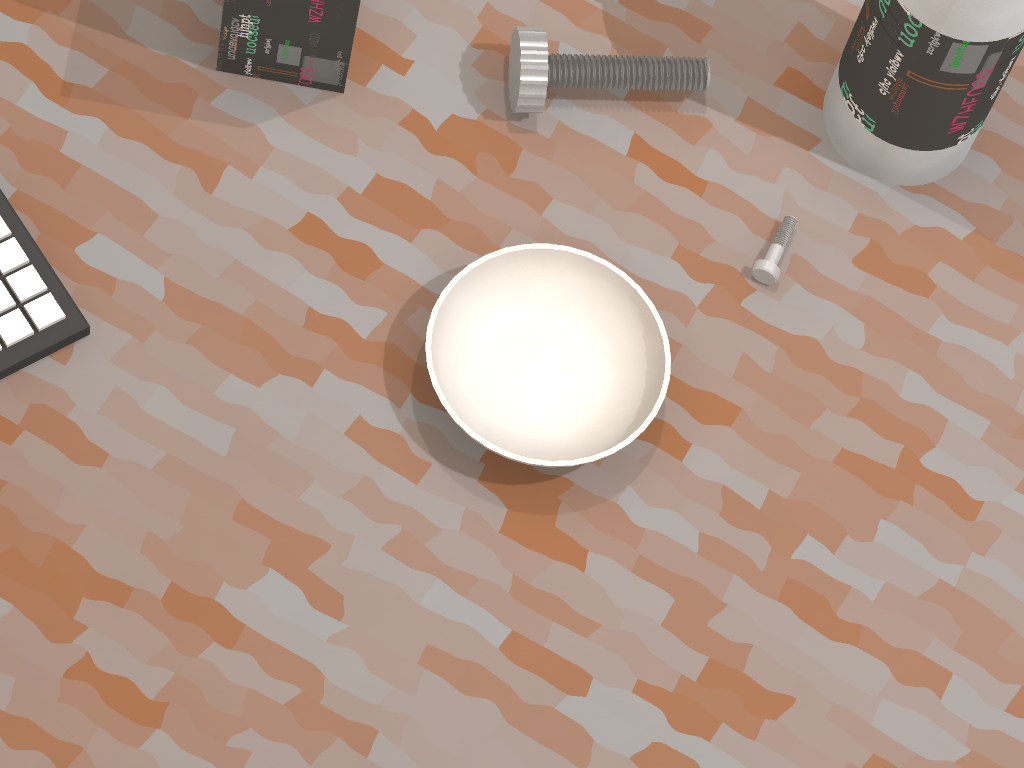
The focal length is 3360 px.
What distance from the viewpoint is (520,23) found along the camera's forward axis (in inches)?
75.07

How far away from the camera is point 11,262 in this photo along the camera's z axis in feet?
5.834

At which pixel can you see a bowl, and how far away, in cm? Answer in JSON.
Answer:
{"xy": [548, 355], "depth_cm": 181.3}

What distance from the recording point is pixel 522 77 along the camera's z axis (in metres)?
1.843

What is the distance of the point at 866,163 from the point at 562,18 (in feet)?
0.629

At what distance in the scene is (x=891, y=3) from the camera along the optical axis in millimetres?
1772

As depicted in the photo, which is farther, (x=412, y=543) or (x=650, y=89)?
(x=650, y=89)

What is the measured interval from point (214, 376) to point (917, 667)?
0.402m

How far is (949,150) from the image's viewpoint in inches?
73.49

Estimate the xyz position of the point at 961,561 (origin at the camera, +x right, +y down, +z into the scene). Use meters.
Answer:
(0.240, 0.095, 1.797)

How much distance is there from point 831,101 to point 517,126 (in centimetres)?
17.8

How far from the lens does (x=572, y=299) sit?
5.980ft

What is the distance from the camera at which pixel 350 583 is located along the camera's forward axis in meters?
1.744

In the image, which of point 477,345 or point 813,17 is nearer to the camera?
point 477,345

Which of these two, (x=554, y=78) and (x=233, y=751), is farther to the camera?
(x=554, y=78)

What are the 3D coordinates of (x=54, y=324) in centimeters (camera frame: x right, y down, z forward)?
(-24.1, -3.1, 176.9)

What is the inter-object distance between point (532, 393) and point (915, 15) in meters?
0.285

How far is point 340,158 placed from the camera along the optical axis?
1853mm
